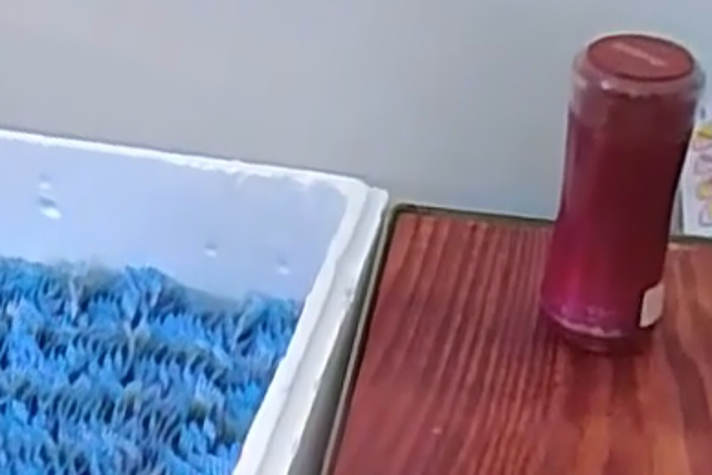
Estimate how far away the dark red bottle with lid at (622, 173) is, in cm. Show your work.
Endpoints: (645, 33), (588, 348)
Physical size ≈ 18.8 cm
Size in pixels = √((645 − 588)² + (348 − 33)²) = 320 px
Focal length ≈ 1050 px
Depth = focal length × physical size / size in pixels = 1050 × 18.8 / 320 = 61.7 cm
